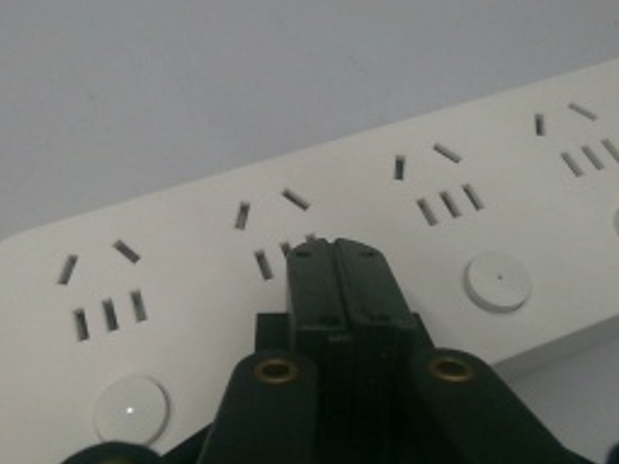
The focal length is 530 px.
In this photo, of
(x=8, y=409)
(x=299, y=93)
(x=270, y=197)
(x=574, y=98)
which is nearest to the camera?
(x=8, y=409)

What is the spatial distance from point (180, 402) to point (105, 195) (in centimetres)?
8.5

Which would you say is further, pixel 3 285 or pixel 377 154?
pixel 377 154

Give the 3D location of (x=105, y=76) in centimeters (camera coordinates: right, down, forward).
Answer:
(-7.5, -5.7, 19.0)

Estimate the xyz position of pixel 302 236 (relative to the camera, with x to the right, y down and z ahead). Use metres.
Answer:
(-0.002, 0.001, 0.125)

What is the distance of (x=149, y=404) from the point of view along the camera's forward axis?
102 millimetres

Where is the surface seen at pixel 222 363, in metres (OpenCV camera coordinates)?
(-0.018, 0.027, 0.108)

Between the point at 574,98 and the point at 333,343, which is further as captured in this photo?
the point at 574,98

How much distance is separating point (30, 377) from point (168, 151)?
0.091m

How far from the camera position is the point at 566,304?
0.396 feet

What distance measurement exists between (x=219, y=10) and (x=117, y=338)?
0.151 meters

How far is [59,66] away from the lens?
191 mm

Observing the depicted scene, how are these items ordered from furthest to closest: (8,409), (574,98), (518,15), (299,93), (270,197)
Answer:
(518,15) > (299,93) > (574,98) > (270,197) > (8,409)

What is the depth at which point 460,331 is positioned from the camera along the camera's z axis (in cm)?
11.6

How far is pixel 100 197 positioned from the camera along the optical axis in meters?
0.163

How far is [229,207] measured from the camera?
0.418 feet

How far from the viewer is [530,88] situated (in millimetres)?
153

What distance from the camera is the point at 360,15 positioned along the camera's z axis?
0.214m

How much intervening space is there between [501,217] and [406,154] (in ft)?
0.092

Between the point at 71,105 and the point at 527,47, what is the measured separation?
17.1 cm

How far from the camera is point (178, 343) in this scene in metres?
0.110

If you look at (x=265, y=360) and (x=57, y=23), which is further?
(x=57, y=23)

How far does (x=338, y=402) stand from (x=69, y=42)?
0.184 meters
